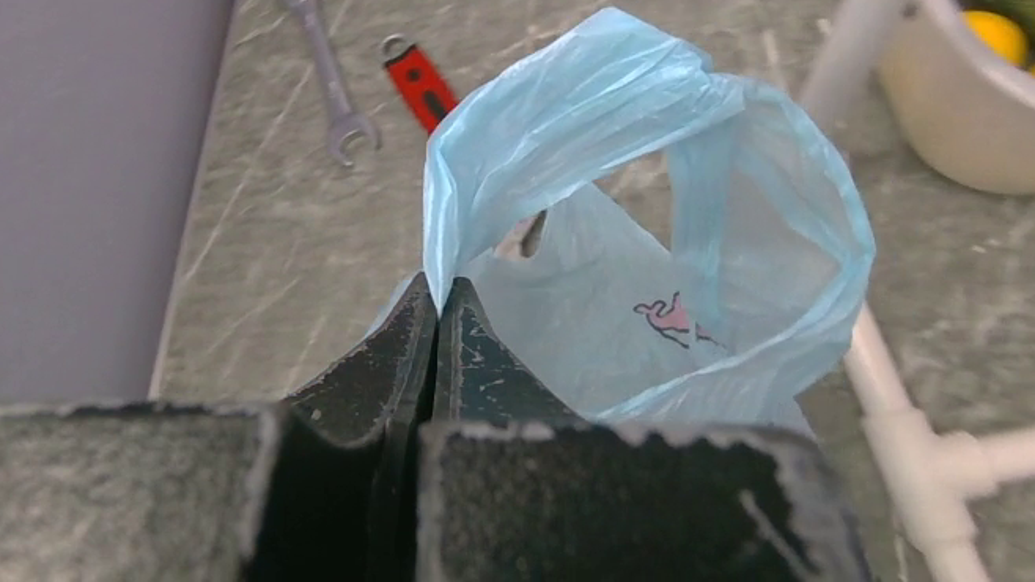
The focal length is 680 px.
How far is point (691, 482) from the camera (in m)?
0.032
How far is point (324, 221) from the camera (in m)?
0.540
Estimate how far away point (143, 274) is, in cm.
56.1
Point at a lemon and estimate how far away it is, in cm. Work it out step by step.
Position in the image: (1004, 32)
Edges: (975, 11), (1026, 57)
Apparent span = sqrt((1026 - 975)^2 + (57 - 11)^2) = 69 px
Real span ≈ 4.2 cm
Depth = focal length * real span / apparent span = 680 * 4.2 / 69 = 41.4 cm
